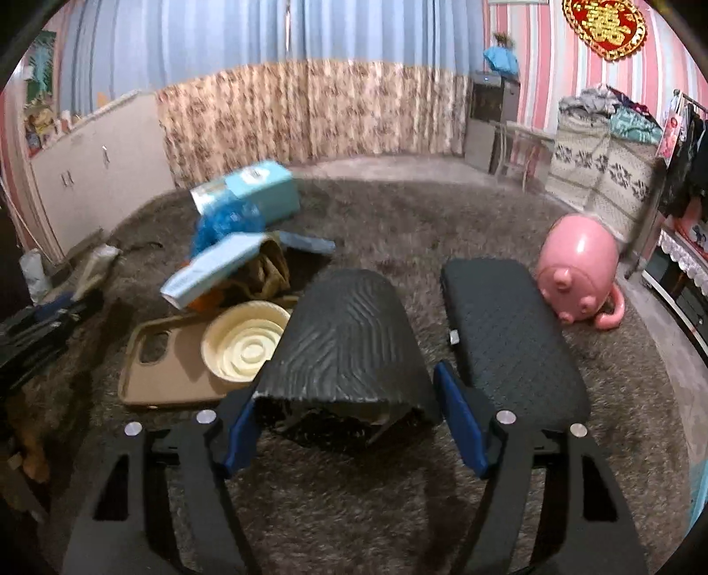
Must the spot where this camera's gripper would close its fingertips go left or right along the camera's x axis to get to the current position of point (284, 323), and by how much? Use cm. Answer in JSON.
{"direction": "left", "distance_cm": 4.5}

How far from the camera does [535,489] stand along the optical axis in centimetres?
8.9

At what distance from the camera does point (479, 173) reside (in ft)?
7.125

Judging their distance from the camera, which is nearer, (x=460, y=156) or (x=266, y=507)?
(x=266, y=507)

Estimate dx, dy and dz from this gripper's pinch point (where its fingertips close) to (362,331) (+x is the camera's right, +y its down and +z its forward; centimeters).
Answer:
(0.2, -2.1, -2.3)

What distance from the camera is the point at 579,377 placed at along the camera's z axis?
117 mm

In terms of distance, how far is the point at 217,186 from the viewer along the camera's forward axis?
0.843ft

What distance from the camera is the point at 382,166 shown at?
2.104m

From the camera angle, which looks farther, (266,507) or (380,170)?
(380,170)

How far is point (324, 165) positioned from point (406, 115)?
3.047 feet

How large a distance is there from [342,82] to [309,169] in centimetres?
81.5

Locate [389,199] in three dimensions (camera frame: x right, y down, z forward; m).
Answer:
(0.039, -0.105, 0.303)

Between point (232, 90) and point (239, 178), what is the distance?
6.547 ft

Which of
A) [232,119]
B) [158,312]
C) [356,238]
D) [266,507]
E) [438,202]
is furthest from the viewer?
[232,119]

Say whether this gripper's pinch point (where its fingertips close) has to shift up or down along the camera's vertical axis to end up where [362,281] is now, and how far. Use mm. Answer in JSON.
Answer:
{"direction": "up", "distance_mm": 41}

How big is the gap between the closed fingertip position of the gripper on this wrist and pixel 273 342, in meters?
0.062

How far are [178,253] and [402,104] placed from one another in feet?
8.205

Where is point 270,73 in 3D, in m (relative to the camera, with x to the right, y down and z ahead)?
(-0.642, -1.641, 1.496)

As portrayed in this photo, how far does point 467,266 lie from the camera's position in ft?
0.663

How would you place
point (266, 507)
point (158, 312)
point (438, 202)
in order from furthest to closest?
point (438, 202), point (158, 312), point (266, 507)

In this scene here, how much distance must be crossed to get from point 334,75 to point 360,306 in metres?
2.353

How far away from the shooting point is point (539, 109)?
1.608 m

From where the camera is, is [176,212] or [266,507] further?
[176,212]

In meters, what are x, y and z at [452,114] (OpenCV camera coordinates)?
(0.969, -1.744, 2.170)

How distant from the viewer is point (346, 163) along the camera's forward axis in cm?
218.3

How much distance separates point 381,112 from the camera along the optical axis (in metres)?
2.041

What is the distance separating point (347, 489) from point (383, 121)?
2591mm
